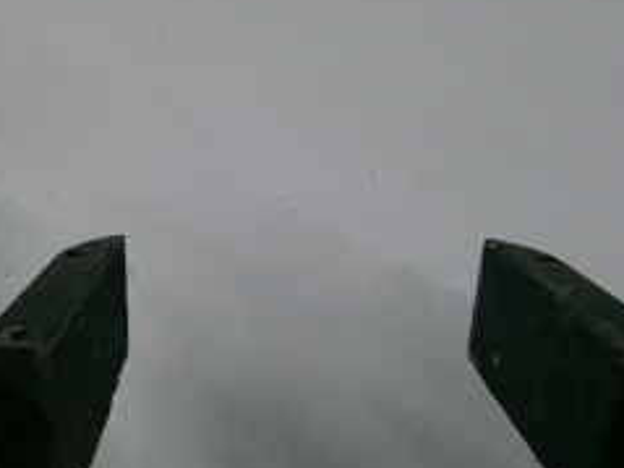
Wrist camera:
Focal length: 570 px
(1) Now determine: the surface at (374, 385) or the surface at (356, 267), which is farther from the camera? Use a full sentence.
Solution: Between the surface at (374, 385) and the surface at (356, 267), the greater distance from the camera belongs to the surface at (356, 267).
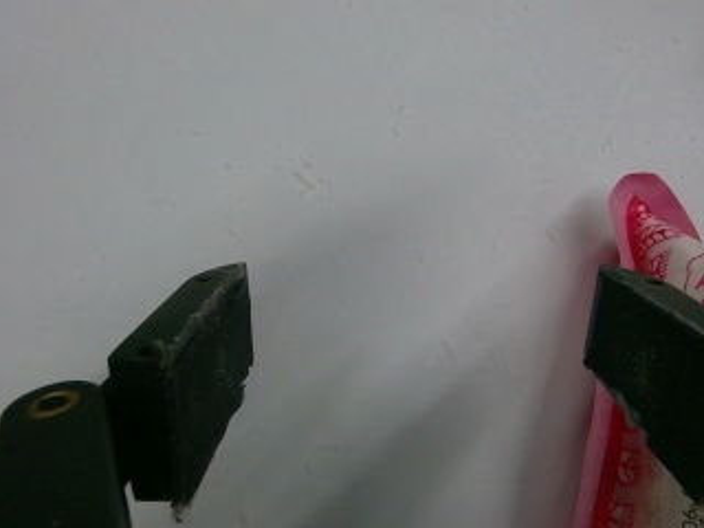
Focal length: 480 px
(2) Now determine: the surface at (276, 205) or the surface at (441, 42), which is farther from the camera? Use a full sentence.
Solution: Between the surface at (276, 205) and the surface at (441, 42), the greater distance from the camera belongs to the surface at (441, 42).
